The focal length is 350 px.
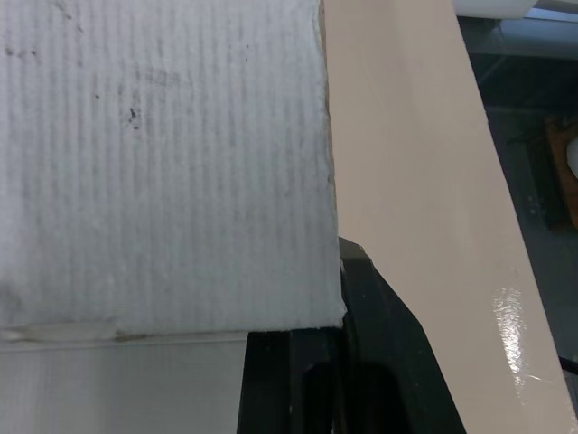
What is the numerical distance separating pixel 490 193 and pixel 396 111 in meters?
0.07

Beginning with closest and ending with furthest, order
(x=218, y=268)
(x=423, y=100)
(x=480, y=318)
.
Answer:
(x=218, y=268) → (x=480, y=318) → (x=423, y=100)

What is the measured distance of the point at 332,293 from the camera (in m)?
0.06

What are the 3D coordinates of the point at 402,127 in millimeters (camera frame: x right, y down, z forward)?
(59, -47, 185)

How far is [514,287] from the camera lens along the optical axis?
0.558ft

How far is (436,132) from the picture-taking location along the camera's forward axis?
188 mm

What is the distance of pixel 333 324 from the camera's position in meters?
0.06

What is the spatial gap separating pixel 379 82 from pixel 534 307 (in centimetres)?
13.7

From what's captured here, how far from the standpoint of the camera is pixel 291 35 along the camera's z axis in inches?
2.37

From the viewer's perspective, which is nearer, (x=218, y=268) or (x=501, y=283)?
(x=218, y=268)

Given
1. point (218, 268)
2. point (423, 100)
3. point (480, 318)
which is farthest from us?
point (423, 100)

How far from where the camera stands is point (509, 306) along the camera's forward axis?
0.545 feet

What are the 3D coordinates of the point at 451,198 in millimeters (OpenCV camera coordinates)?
(81, -10, 178)

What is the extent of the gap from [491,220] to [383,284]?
0.453 ft

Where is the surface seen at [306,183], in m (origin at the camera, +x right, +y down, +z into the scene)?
(0.003, -0.006, 0.060)

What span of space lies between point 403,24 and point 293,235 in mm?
198

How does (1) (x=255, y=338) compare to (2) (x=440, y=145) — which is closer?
(1) (x=255, y=338)

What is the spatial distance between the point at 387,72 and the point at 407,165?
0.06 meters

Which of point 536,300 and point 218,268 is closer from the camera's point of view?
point 218,268

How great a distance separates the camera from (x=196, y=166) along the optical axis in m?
0.06

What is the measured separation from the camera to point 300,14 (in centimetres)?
6.0

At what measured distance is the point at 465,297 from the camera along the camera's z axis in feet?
0.53

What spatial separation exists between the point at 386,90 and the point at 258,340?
0.17 m
